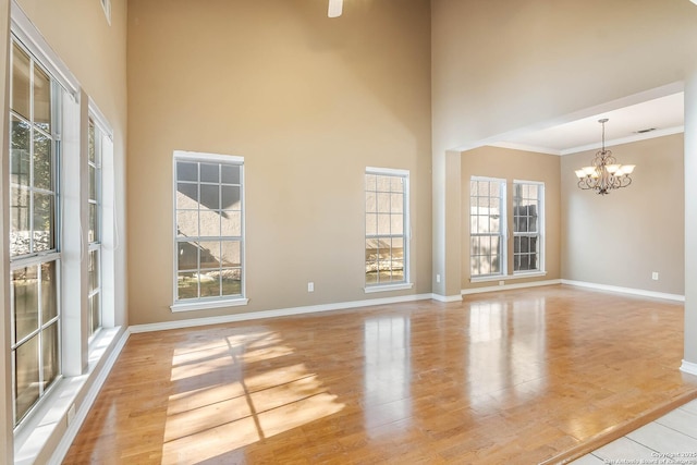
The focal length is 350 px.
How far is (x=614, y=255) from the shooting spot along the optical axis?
6738 mm

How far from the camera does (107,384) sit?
2756 millimetres

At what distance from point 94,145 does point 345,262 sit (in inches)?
132

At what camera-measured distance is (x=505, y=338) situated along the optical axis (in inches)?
155

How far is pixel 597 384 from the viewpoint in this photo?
9.00 feet

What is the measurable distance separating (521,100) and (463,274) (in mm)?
3273

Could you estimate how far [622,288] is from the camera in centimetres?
662

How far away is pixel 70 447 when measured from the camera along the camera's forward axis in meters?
1.96

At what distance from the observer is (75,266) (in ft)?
7.57

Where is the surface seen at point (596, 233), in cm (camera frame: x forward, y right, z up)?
(706, 502, -2)

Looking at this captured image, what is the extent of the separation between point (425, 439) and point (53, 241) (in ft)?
8.59

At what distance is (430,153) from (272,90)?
277 centimetres

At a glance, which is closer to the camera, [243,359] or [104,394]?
[104,394]

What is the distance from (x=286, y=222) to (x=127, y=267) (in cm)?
196

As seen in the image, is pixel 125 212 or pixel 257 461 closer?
pixel 257 461

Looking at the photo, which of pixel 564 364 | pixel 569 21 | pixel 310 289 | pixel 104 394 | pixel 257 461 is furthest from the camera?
pixel 310 289

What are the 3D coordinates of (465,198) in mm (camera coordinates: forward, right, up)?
(6566, 2208, 637)

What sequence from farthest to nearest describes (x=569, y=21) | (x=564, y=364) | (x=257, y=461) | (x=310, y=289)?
(x=310, y=289) > (x=569, y=21) > (x=564, y=364) > (x=257, y=461)

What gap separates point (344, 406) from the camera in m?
2.42

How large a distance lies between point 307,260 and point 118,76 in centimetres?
303

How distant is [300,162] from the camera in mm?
4918

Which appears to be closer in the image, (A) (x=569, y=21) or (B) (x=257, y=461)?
(B) (x=257, y=461)

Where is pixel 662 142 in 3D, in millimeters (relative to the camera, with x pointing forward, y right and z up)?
(6094, 5499, 1582)
